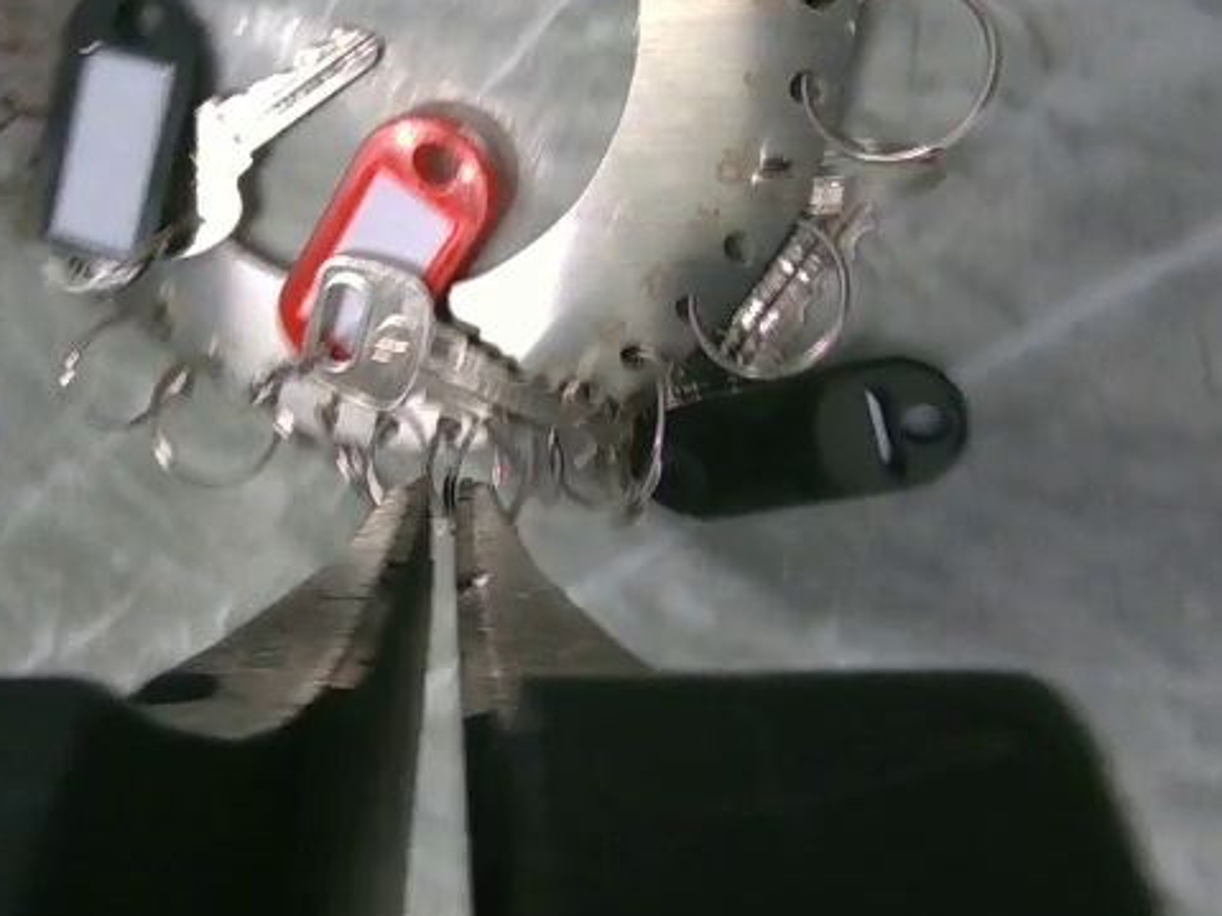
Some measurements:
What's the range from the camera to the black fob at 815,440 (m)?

Around 0.146 m.

